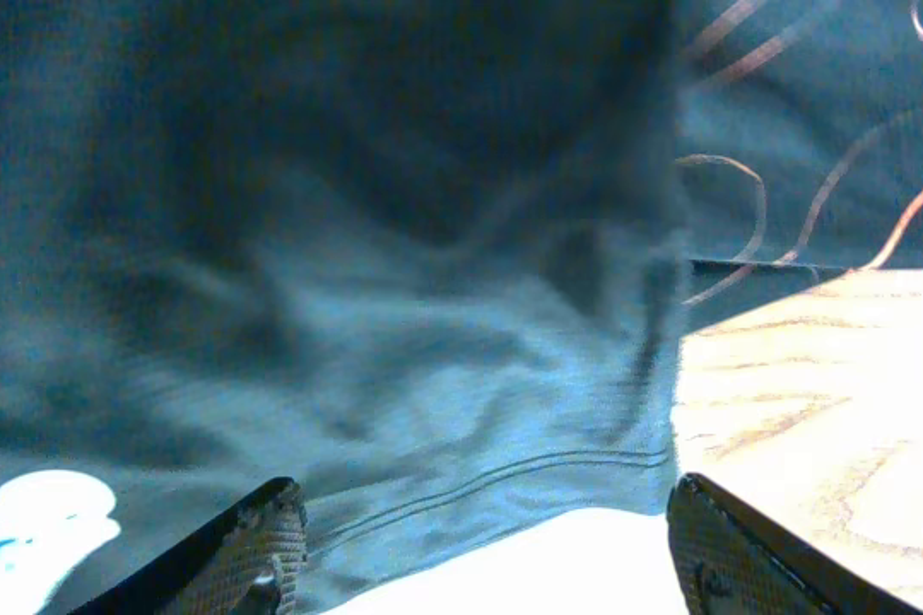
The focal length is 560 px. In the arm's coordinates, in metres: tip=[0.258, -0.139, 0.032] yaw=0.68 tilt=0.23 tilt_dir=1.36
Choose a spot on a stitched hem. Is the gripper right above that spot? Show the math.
Stitched hem: pixel (501, 477)
Going straight down, the gripper lands at: (452, 393)
Gap right in the image ≈ 0.012 m
Gap up in the image ≈ -0.025 m
Image right, in the arm's axes = (cos(yaw), sin(yaw)) = (cos(0.68), sin(0.68)) = (0.778, 0.629)
Image up, in the arm's axes = (-sin(yaw), cos(yaw)) = (-0.629, 0.778)
Move = gap right × image right + gap up × image up = 0.012 × (0.778, 0.629) + (-0.025) × (-0.629, 0.778) = (0.025, -0.012) m
Goal = tip + move = (0.258, -0.139) + (0.025, -0.012) = (0.283, -0.151) m
Distance to move = √(0.025² + (-0.012)²) = 0.028 m
Lined up (within 0.02 m)? 0.028 ≥ 0.02, so no
